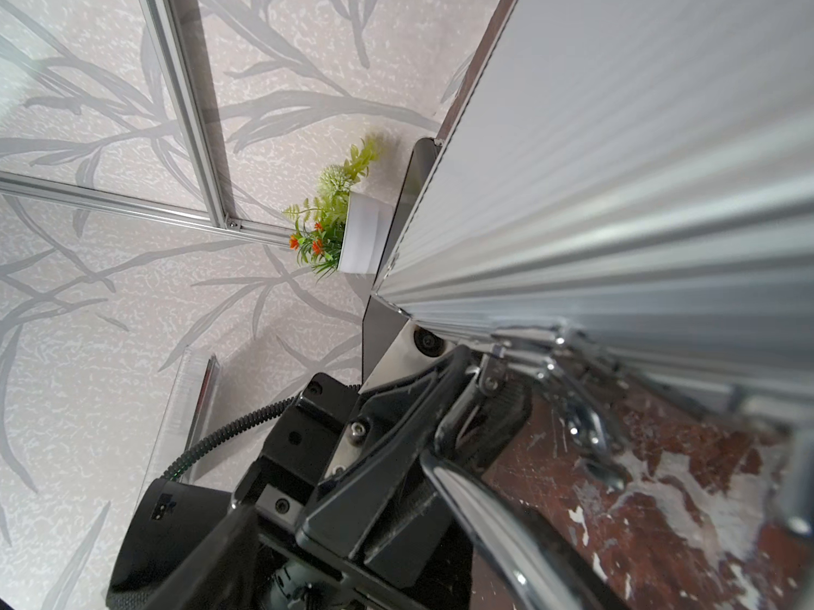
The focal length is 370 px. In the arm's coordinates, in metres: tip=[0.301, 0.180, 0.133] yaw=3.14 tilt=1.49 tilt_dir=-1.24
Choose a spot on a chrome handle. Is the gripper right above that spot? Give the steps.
Chrome handle: pixel (480, 493)
Going straight down, the gripper lands at: (771, 558)
Gap right in the picture ≈ 0.015 m (measured parallel to the ground, though from here the point appears left of the landing spot)
Gap up in the picture ≈ 0.004 m
Picture right, in the arm's axes = (cos(yaw), sin(yaw)) = (cos(3.14), sin(3.14)) = (-1.000, 0.002)
Picture up, in the arm's axes = (-sin(yaw), cos(yaw)) = (-0.002, -1.000)
Move = gap right · picture right + gap up · picture up = 0.015 · (-1.000, 0.002) + 0.004 · (-0.002, -1.000) = (-0.015, -0.004) m
New position = tip + move = (0.301, 0.180) + (-0.015, -0.004) = (0.286, 0.176) m
Distance to move = √((-0.015)² + (-0.004)²) = 0.016 m
Lined up (within 0.02 m)? 0.016 < 0.02, so yes
